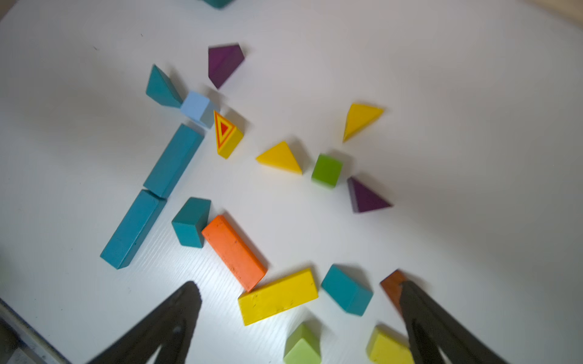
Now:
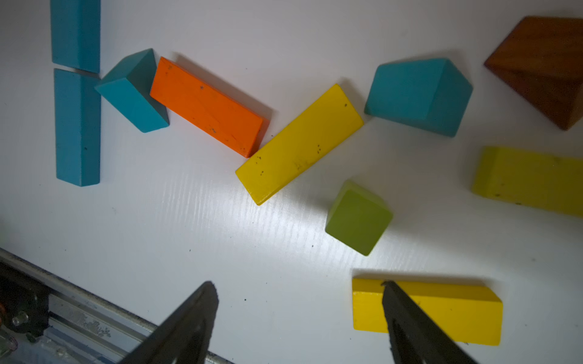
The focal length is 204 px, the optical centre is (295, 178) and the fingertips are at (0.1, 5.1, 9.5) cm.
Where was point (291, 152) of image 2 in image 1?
[275, 299]
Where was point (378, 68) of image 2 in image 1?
[332, 265]
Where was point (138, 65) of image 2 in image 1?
[201, 213]
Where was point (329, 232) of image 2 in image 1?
[284, 361]
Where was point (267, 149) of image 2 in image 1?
[262, 292]
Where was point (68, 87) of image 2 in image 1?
[146, 204]
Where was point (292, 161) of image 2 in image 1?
[274, 304]
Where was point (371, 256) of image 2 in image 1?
out of view
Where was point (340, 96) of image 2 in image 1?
[310, 278]
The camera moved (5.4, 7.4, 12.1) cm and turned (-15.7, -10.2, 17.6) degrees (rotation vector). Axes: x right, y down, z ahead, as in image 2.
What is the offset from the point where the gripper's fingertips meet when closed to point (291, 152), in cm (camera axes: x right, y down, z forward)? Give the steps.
Same point in image 1: (275, 299)
Lens distortion: small, but non-square pixels can throw off triangulation
Depth by eye ~ 14.1 cm
Right of the camera = (x - centre x) * depth / focal length = (291 - 295) * 14.1 / 204 = -0.3 cm
Down from the camera = (y - centre y) * depth / focal length = (152 - 178) * 14.1 / 204 = -1.8 cm
Offset = (right, down, depth) - fingertips = (-0.3, -1.8, 14.1) - (0.1, 5.1, 9.5) = (-0.4, -6.9, 4.6) cm
Between the fingers? no
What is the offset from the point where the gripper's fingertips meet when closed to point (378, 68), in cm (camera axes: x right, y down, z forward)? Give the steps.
Same point in image 1: (332, 265)
Lens distortion: small, but non-square pixels can throw off triangulation
Depth by eye ~ 13.0 cm
Right of the camera ~ 5.3 cm
Down from the camera ~ -6.6 cm
Offset = (right, down, depth) - fingertips = (5.3, -6.6, 13.0) - (0.1, 5.1, 9.5) = (5.2, -11.7, 3.5) cm
Between the fingers? no
